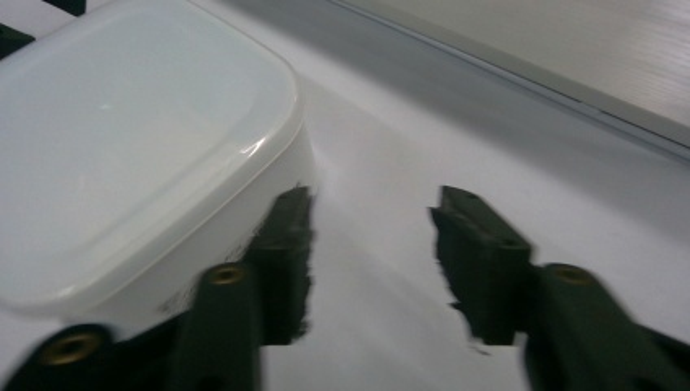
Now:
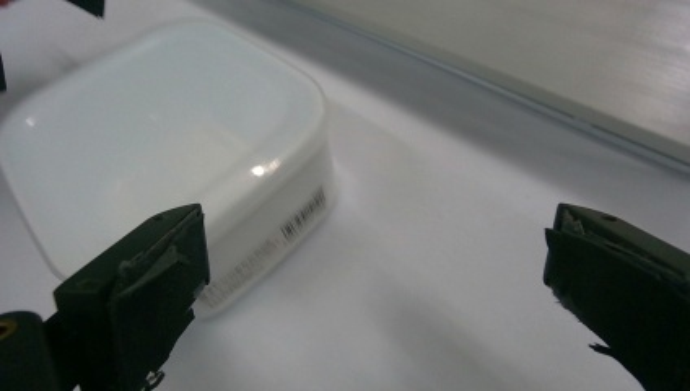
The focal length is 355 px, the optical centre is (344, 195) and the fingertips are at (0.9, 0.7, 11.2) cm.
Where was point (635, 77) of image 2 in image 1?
[648, 56]
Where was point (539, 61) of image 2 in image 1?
[545, 39]
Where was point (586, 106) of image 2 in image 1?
[594, 89]
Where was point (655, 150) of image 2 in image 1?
[666, 138]
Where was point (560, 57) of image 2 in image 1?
[568, 35]
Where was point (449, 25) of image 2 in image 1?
[448, 0]
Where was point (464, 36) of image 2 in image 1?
[463, 12]
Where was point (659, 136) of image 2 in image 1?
[672, 122]
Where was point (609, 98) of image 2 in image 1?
[619, 80]
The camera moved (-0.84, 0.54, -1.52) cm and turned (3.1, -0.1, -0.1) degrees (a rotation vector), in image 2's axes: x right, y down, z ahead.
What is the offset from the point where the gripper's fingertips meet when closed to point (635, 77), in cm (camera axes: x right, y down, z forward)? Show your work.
Match in image 1: (648, 56)
Lens distortion: small
Without the rotation = (648, 56) rotated by (-3.1, 0.1, 0.1) degrees = (643, 78)
Parallax in x = 643 − 635 = 8 px, too small to triangulate
Estimated depth ≈ 19.2 cm
Right of the camera ≈ 15.9 cm
Down from the camera ≈ -6.4 cm
Offset = (right, down, depth) − fingertips = (15.9, -6.4, 19.2) − (0.9, 0.7, 11.2) = (15.0, -7.1, 8.0) cm
Is that point where the fingertips would close? no
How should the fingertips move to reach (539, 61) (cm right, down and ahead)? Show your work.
Match in image 1: (545, 39)
Lens distortion: small
Without the rotation = (545, 39) rotated by (-3.1, 0.1, 0.1) degrees = (542, 62)
Parallax in x = 542 − 539 = 3 px, too small to triangulate
Estimated depth ≈ 20.7 cm
Right of the camera ≈ 11.5 cm
Down from the camera ≈ -7.9 cm
Offset = (right, down, depth) − fingertips = (11.5, -7.9, 20.7) − (0.9, 0.7, 11.2) = (10.6, -8.6, 9.5) cm
Is that point where the fingertips would close? no
